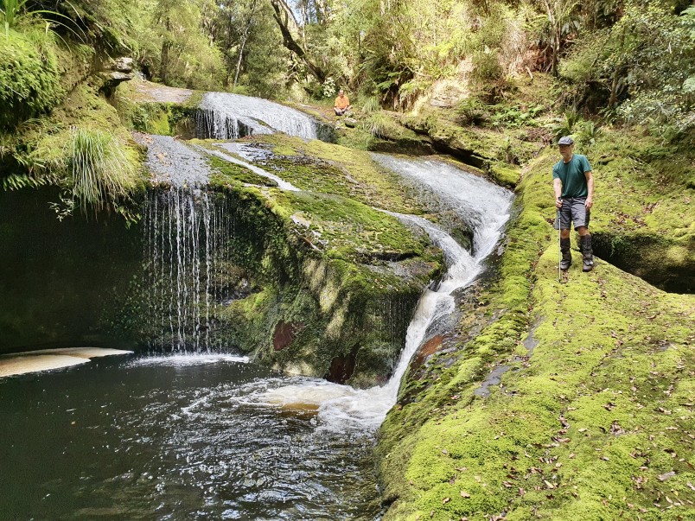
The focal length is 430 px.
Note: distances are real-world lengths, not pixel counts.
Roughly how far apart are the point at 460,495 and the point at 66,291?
8.27 m

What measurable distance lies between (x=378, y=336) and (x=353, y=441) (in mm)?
1995

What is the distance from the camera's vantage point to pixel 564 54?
15266 millimetres

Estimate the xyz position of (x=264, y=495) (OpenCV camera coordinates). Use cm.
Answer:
(-77, 218, 398)

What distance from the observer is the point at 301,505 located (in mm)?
3824

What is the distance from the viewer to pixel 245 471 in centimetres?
436

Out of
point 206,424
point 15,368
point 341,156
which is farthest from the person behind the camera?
point 341,156

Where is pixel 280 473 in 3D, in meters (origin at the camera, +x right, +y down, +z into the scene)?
(-0.67, 2.15, 4.32)

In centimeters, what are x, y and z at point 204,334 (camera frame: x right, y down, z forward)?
(-294, 153, 880)

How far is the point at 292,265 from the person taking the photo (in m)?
8.02

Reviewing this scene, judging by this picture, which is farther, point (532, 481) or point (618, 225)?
point (618, 225)

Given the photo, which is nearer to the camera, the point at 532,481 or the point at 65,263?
the point at 532,481

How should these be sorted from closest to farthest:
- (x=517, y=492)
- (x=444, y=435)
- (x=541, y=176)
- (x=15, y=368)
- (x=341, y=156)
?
(x=517, y=492) → (x=444, y=435) → (x=15, y=368) → (x=541, y=176) → (x=341, y=156)

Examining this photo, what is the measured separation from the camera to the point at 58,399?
20.5ft

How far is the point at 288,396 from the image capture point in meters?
6.30

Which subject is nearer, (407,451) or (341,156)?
(407,451)

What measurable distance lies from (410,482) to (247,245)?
20.5 feet

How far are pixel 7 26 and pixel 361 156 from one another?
8.41 meters

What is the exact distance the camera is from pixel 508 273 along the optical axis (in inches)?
280

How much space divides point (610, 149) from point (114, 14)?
11.5 metres

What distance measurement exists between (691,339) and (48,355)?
33.2ft

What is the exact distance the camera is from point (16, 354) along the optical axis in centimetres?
825

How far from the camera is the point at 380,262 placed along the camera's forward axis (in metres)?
7.46
